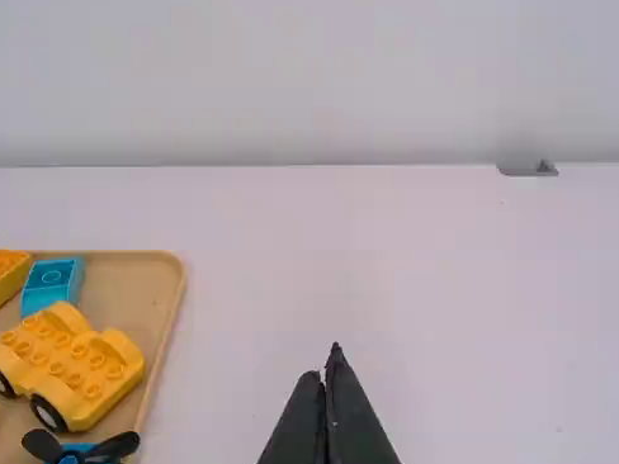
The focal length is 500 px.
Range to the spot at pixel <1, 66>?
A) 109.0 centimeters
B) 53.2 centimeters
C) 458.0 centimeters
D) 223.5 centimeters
B)
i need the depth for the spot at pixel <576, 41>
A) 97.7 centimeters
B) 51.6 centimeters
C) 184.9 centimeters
B)
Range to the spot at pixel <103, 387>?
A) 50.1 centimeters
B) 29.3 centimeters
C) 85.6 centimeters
B)
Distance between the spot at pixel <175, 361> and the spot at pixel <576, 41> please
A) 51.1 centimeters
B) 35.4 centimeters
A)
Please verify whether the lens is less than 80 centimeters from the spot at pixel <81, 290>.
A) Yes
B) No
A)
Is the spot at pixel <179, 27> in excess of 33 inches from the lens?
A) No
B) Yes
A)
